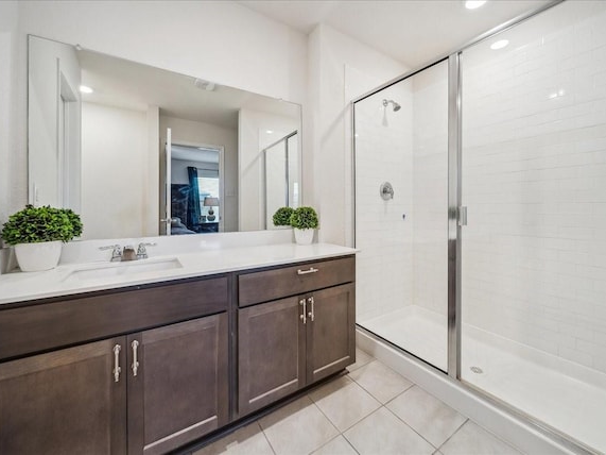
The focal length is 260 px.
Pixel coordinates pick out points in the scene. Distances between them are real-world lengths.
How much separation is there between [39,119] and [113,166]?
0.37m

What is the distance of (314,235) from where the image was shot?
2205 mm

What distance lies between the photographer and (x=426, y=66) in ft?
5.93

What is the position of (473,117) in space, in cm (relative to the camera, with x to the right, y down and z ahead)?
(143, -92, 214)

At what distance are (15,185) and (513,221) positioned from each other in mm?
3183

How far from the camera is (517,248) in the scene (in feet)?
6.61

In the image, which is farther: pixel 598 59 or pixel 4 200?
pixel 598 59

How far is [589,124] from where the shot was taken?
64.7 inches

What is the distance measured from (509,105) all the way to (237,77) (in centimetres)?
214

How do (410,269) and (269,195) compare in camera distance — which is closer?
(269,195)

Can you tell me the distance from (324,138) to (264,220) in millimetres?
861

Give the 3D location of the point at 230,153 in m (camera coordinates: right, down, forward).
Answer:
(-0.53, -0.55, 1.93)

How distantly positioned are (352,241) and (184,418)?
5.67 ft

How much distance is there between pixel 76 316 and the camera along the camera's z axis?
0.96m

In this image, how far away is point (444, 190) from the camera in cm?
242

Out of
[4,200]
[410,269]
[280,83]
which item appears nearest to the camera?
[4,200]

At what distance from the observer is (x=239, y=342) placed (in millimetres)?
1291

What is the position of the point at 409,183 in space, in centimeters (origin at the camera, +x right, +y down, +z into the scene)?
(113, -47, 272)

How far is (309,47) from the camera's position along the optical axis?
89.3 inches

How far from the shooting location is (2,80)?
1.20 metres

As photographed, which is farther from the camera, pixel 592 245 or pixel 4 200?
pixel 592 245

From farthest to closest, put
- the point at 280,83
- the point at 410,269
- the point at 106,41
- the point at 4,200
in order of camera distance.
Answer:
the point at 410,269 → the point at 280,83 → the point at 106,41 → the point at 4,200

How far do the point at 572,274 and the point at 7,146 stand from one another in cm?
337
